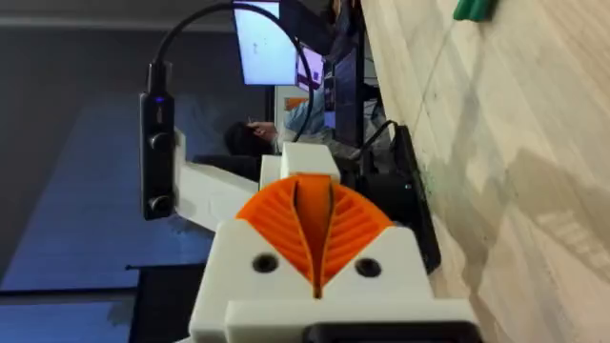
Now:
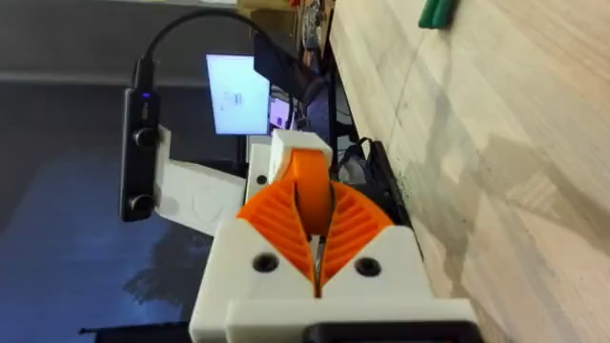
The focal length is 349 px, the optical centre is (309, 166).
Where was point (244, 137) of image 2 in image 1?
[272, 89]
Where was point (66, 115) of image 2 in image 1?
[98, 64]
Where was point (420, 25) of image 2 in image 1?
[456, 17]
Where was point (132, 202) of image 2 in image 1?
[152, 203]
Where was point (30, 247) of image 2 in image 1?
[77, 191]
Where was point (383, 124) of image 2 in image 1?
[410, 106]
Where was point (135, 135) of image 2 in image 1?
[151, 139]
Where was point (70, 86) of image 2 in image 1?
[99, 33]
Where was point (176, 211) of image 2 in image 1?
[194, 213]
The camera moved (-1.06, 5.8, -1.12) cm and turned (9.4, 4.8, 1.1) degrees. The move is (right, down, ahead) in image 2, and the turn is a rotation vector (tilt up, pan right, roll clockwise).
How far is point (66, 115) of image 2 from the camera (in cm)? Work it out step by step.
In image 1: (98, 64)
Lens distortion: small
Corrected for the turn = (98, 64) rotated by (-9.4, -4.8, -1.1) degrees = (62, 124)
Disparity in y = 124 - 115 = 9 px, too small to triangulate
Estimated depth ≈ 231.2 cm
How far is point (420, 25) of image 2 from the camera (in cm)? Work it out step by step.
In image 1: (456, 17)
Lens distortion: small
Corrected for the turn = (456, 17) rotated by (-9.4, -4.8, -1.1) degrees = (414, 82)
Disparity in y = 82 - 25 = 57 px
Pixels from centre = 82 - 166 = -84 px
Depth = (focal length · move down - pixels from centre · move ahead) / disparity = (349 · 5.8 - (-84) · (-1.12)) / 57 = (2024.2 - 94.08) / 57 = 1930.12 / 57 = 33.9 cm
